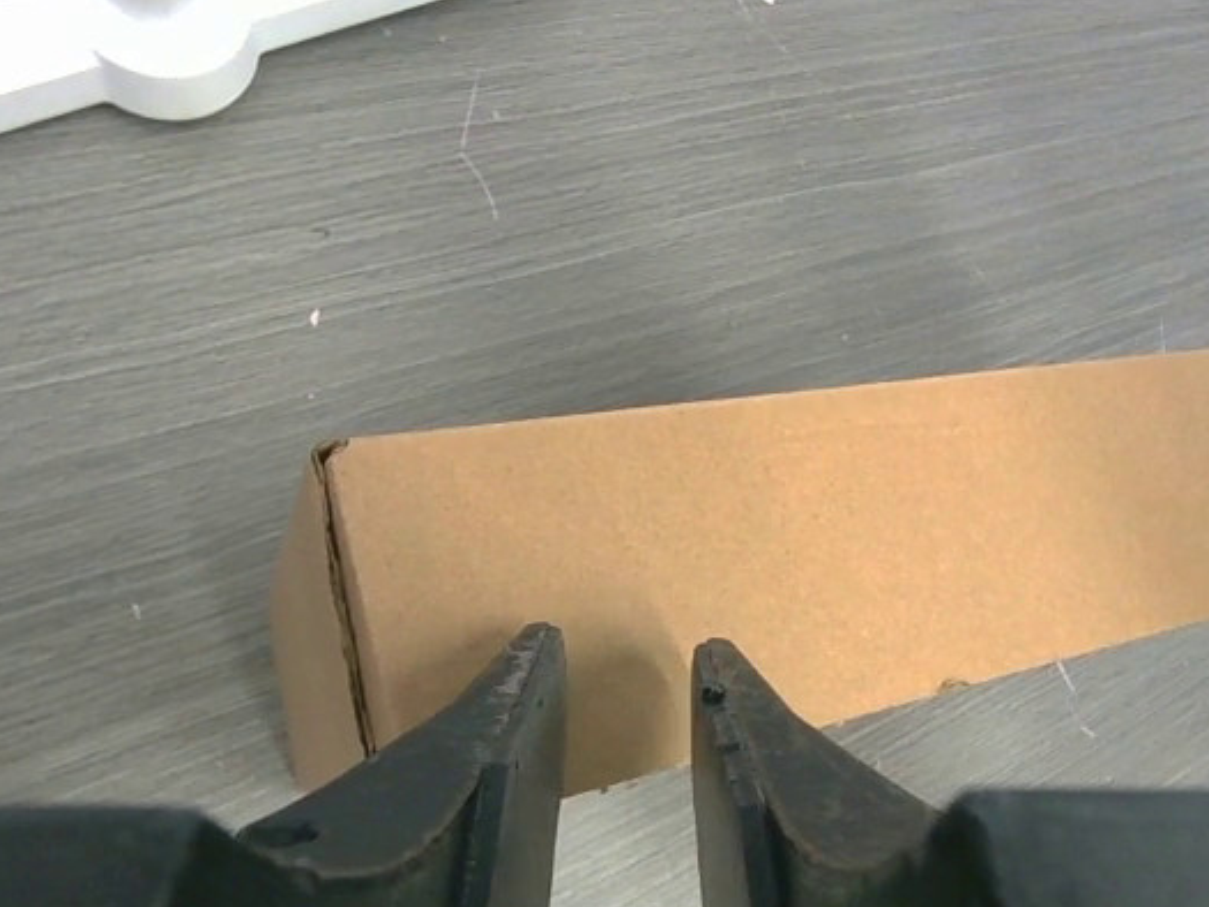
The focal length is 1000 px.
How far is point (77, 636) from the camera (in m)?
0.29
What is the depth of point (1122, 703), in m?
0.44
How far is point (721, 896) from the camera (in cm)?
10.0
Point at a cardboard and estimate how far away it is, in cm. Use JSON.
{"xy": [945, 530], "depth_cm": 18.5}
